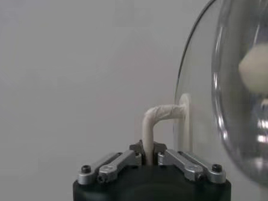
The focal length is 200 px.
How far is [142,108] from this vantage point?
0.548 meters

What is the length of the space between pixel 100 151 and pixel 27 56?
32.3cm

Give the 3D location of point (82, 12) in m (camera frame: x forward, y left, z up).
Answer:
(0.543, 0.141, 0.241)

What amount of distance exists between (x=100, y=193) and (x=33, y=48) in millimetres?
505

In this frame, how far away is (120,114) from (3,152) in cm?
32.6

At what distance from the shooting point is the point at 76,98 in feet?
1.791

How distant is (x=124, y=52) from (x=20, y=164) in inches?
16.36

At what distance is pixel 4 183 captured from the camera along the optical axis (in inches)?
20.88

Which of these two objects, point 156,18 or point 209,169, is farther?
point 156,18

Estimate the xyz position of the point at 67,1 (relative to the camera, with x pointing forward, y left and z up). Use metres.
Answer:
(0.535, 0.180, 0.269)

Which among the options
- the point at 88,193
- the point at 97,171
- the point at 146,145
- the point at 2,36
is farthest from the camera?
the point at 2,36

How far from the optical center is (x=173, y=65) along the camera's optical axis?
0.553 m

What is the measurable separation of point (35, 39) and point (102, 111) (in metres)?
0.262

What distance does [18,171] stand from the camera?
0.533m

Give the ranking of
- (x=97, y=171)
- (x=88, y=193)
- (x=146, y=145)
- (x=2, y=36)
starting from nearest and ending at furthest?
(x=88, y=193) < (x=97, y=171) < (x=146, y=145) < (x=2, y=36)

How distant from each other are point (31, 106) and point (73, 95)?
114 millimetres

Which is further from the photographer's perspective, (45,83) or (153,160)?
(45,83)

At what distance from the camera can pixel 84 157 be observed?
54.2cm

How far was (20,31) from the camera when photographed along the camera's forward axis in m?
0.526

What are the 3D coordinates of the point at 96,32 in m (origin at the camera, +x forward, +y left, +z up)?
(0.551, 0.104, 0.188)

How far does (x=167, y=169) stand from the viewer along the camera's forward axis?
0.544 feet

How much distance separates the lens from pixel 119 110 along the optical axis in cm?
54.8

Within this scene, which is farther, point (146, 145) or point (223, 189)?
point (146, 145)
